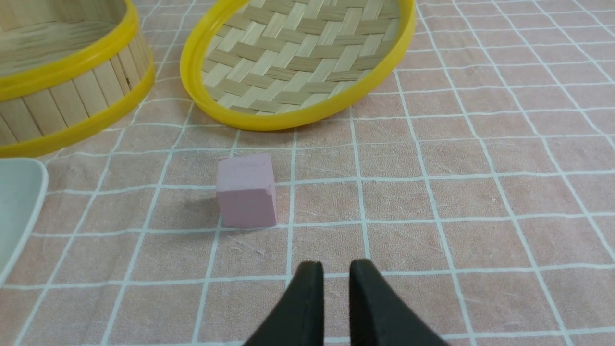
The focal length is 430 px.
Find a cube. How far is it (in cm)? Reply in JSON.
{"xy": [246, 190], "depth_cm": 24.7}
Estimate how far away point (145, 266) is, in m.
0.257
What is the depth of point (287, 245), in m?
0.261
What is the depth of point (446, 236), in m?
0.257
